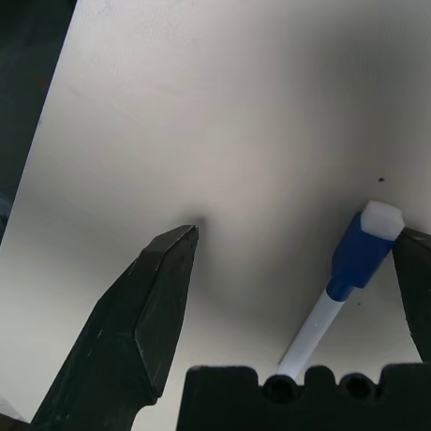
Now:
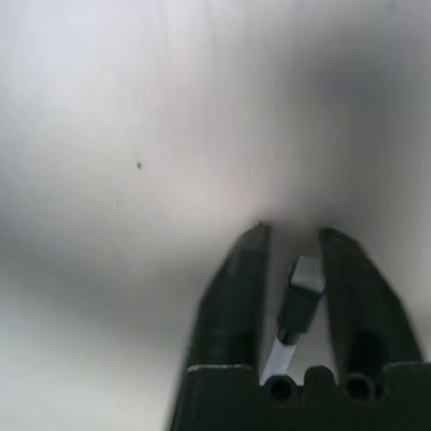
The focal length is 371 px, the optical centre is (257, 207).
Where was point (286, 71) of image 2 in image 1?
out of view
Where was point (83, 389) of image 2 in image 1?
hidden
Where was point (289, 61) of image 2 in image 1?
out of view
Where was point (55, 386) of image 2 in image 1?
hidden
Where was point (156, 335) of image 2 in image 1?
[334, 335]
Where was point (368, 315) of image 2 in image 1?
on the gripper
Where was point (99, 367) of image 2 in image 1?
[261, 360]
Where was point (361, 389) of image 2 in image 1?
on the gripper
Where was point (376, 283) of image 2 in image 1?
on the gripper
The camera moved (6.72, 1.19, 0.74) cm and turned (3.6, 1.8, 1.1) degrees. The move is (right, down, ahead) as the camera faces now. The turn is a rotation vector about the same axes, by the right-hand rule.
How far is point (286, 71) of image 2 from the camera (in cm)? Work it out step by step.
In image 1: out of view, so can't triangulate
Estimated depth: about 8.4 cm
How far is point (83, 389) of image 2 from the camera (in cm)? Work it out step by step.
In image 1: hidden, so can't triangulate
Estimated depth: about 17.2 cm
